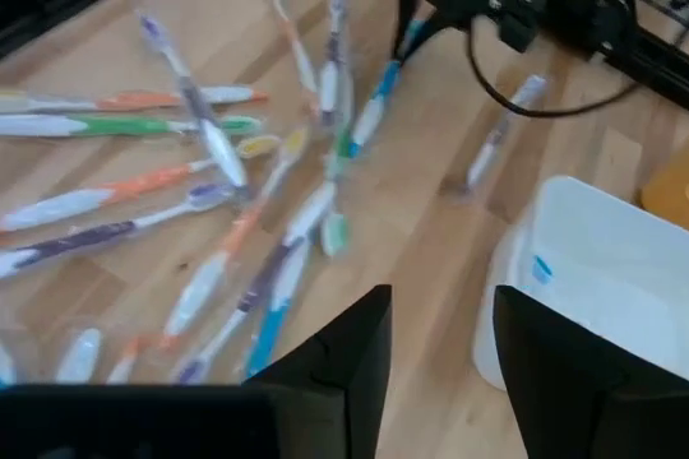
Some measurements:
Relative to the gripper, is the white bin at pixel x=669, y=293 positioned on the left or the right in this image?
right
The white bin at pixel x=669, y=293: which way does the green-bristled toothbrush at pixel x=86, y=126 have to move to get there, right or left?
right
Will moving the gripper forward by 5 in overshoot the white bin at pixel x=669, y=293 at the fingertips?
no
